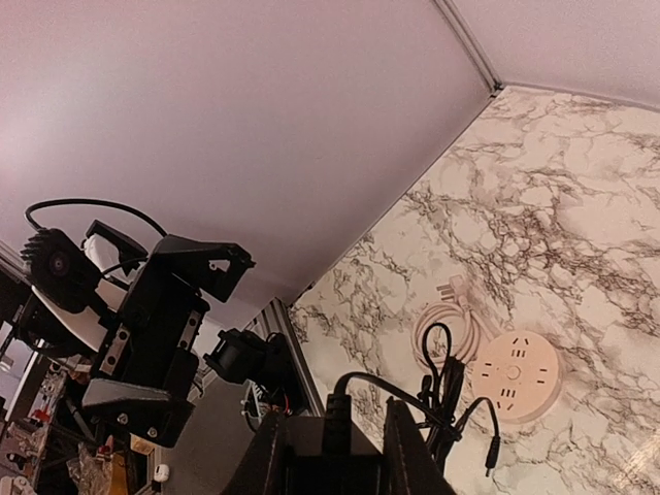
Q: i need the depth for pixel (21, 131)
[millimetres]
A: Around 489 millimetres.
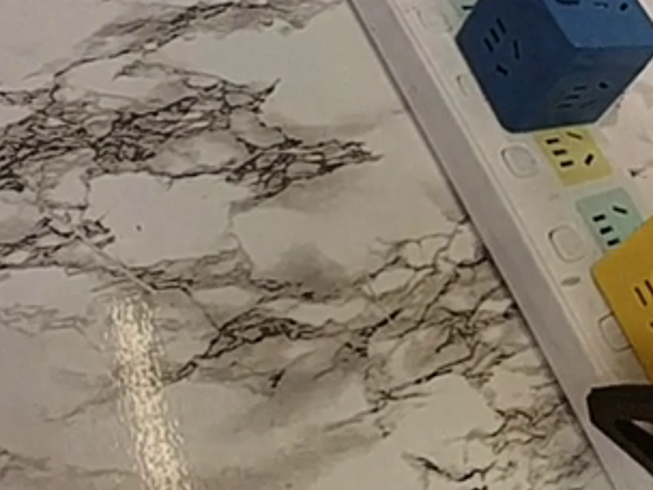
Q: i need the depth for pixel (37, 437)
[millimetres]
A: Around 223 millimetres.
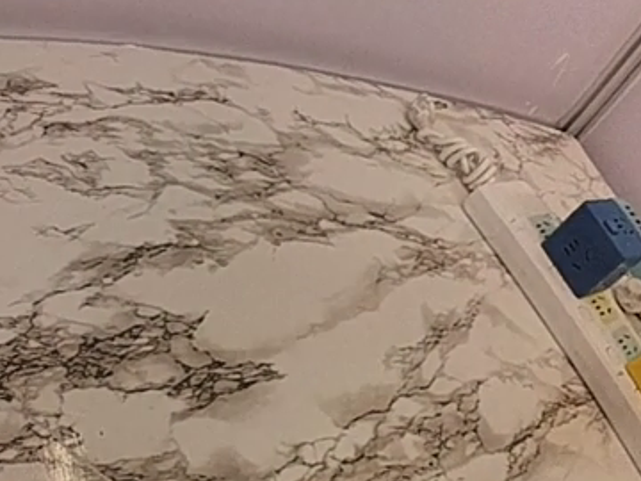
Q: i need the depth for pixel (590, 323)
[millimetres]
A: Around 459 millimetres.
